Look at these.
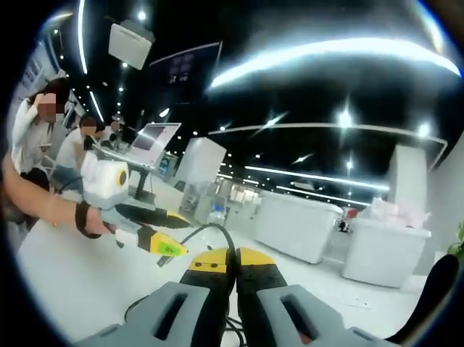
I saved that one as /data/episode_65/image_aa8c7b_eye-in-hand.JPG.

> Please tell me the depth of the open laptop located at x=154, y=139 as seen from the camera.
0.685 m
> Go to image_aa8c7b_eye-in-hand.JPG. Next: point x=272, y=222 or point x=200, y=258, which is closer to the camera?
Point x=200, y=258
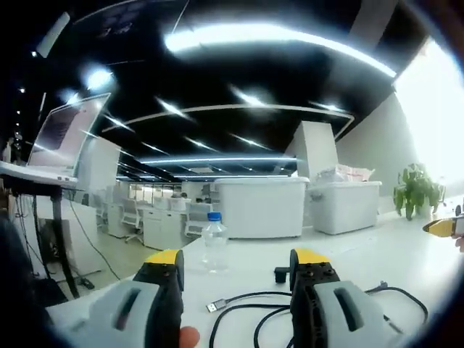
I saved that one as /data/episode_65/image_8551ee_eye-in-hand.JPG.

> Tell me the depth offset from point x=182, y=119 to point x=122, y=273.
-2.216 m
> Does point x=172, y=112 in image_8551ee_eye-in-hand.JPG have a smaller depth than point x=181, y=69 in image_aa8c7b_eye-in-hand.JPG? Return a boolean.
False
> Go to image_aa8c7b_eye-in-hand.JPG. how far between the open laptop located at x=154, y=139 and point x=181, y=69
0.402 m
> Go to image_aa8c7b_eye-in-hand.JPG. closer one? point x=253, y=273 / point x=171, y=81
Point x=253, y=273
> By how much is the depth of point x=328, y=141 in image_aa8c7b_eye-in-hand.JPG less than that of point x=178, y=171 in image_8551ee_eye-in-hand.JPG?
2.177 m
